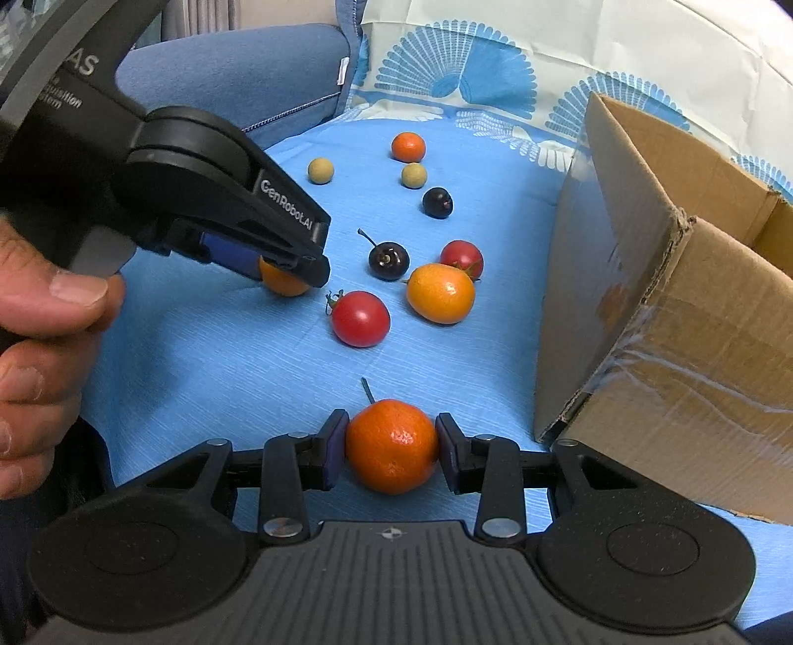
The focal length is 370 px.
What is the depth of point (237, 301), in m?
0.230
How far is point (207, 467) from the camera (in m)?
0.075
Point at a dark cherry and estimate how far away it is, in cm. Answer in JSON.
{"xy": [389, 261], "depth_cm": 24.3}
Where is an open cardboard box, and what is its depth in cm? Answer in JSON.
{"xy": [669, 298], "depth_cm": 9.6}
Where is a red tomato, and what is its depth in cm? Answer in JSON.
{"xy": [361, 319], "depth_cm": 19.9}
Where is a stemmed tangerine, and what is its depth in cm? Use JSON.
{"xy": [392, 447], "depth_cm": 11.9}
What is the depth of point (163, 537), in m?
0.045
